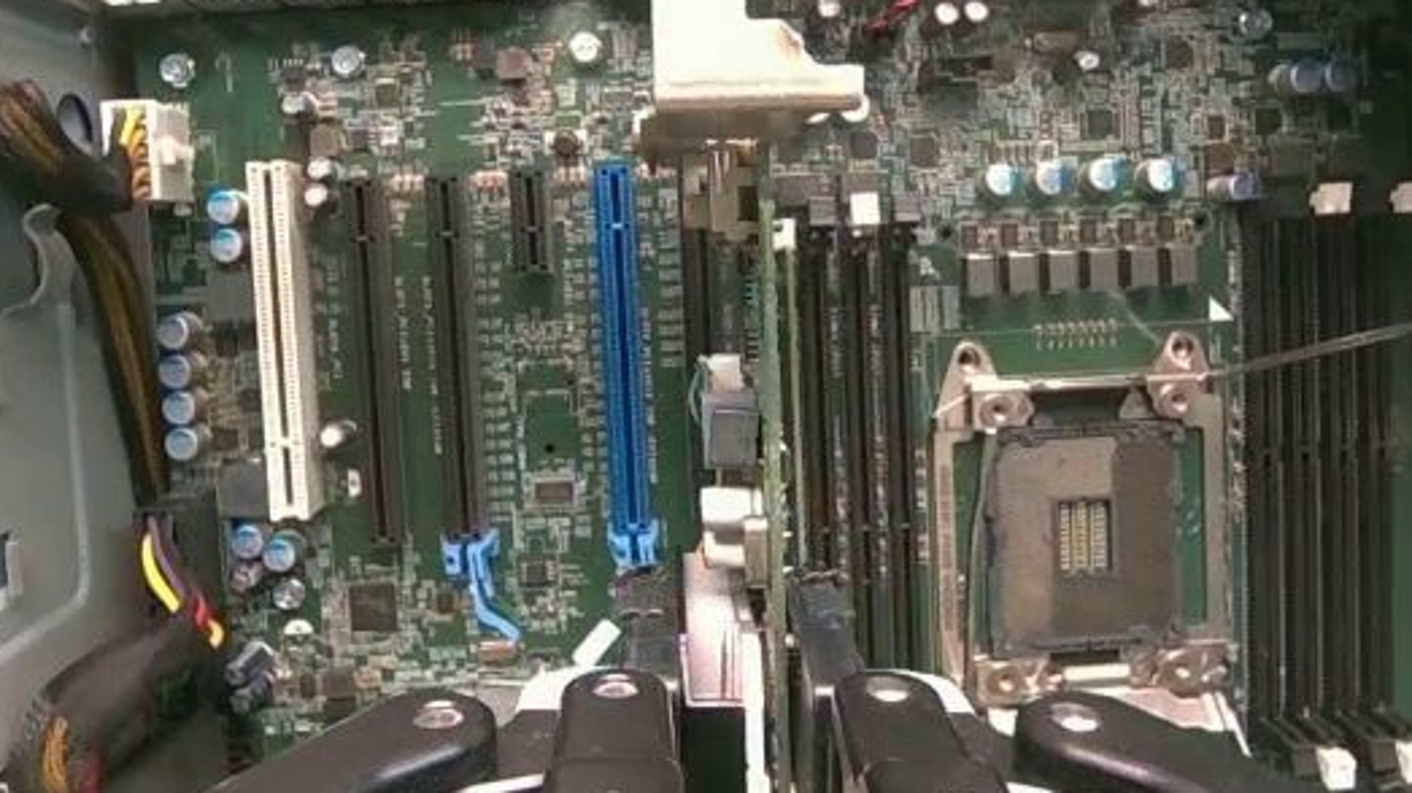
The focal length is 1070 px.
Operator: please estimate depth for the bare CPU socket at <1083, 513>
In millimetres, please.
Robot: 273
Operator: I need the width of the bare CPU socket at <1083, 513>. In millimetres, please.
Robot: 49
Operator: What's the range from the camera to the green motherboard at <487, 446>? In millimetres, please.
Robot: 267
